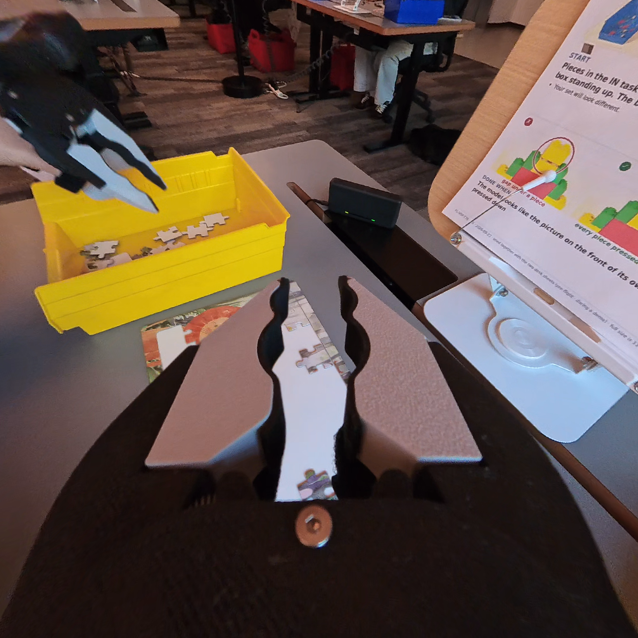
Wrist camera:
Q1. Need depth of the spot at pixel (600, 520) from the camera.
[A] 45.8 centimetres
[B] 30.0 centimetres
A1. B

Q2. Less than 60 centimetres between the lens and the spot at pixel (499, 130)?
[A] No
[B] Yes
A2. B

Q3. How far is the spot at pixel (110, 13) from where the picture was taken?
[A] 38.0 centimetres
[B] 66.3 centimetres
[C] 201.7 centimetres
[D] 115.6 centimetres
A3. D

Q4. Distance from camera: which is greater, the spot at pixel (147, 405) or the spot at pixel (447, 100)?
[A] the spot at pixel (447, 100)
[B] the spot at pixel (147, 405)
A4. A

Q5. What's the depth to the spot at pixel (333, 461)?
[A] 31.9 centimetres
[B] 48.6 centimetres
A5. A

